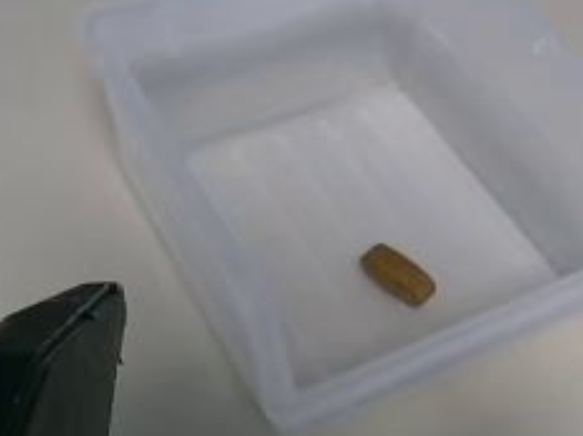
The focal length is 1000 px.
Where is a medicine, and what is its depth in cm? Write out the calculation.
Pixel: (384, 262)
Endpoints: (369, 251), (428, 300)
Span in pixels = sqrt((428 - 369)^2 + (300 - 251)^2) = 77 px
Real span ≈ 1.7 cm
Depth = focal length * real span / span in pixels = 1000 * 1.7 / 77 = 22.1 cm
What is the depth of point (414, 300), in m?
0.226
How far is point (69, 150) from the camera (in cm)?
25.7
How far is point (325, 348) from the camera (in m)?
0.221
